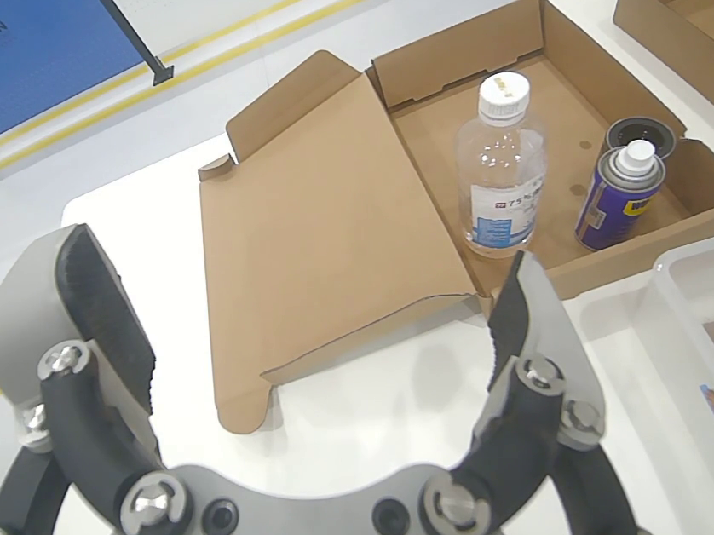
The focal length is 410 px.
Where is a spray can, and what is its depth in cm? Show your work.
Position in the image: (630, 176)
Opposite edges: (593, 178), (643, 211)
Apparent size = sqrt((643 - 593)^2 + (211 - 178)^2) = 60 px
Actual size: about 4.5 cm
Distance = focal length * actual size / apparent size = 410 * 4.5 / 60 = 30.8 cm
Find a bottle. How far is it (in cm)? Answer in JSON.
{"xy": [501, 146], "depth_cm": 27.8}
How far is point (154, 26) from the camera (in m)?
2.275
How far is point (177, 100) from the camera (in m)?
2.204
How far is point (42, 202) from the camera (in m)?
2.152
